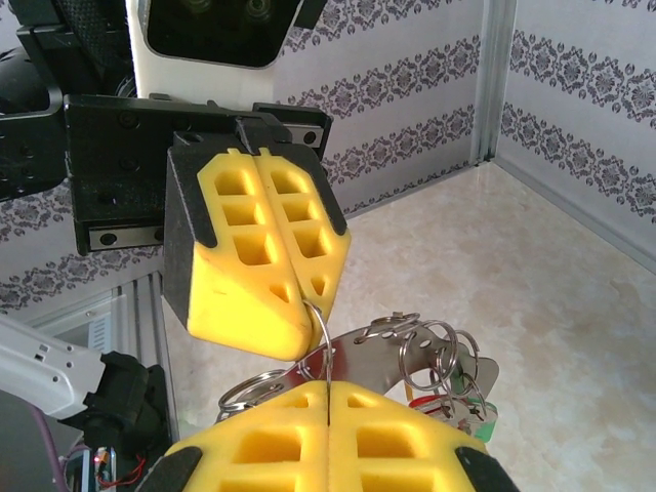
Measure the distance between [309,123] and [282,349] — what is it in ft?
0.341

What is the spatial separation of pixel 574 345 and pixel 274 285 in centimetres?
55.2

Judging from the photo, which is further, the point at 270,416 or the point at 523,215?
the point at 523,215

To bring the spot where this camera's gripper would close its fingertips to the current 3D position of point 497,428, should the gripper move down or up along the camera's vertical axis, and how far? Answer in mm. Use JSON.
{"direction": "down", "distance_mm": 176}

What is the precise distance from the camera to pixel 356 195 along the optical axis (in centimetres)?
84.8

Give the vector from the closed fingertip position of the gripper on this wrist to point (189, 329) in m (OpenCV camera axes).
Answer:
(-0.043, -0.011, 0.028)

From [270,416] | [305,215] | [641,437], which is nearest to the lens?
[270,416]

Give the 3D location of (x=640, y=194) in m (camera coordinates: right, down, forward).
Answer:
(0.474, -0.085, 0.607)

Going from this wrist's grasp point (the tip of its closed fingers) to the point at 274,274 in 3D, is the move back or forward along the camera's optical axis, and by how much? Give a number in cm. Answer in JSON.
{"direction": "forward", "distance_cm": 1.8}

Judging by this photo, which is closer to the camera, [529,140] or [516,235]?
[516,235]

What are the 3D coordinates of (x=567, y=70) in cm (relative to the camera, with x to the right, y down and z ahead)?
(38.5, -29.0, 64.2)

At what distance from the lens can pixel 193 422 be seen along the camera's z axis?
0.542 metres

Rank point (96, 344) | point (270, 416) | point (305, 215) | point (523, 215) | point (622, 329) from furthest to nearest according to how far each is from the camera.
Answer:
point (523, 215), point (96, 344), point (622, 329), point (305, 215), point (270, 416)

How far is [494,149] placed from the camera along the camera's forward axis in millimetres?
873

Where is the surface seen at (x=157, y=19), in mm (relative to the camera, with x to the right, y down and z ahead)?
(-51, -69, 119)

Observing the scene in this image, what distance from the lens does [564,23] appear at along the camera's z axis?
2.023ft

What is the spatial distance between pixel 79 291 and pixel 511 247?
2.512ft

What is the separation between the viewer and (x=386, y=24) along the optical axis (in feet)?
2.134

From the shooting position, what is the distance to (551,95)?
68.9 centimetres

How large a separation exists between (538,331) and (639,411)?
0.136 metres

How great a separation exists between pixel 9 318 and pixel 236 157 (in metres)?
0.394

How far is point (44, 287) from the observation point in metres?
0.697

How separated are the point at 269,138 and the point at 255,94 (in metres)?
0.030

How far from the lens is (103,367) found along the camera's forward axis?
43.6 cm

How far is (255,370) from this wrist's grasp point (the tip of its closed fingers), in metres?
0.520

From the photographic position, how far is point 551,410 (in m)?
0.477

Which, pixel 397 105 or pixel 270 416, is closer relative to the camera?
pixel 270 416
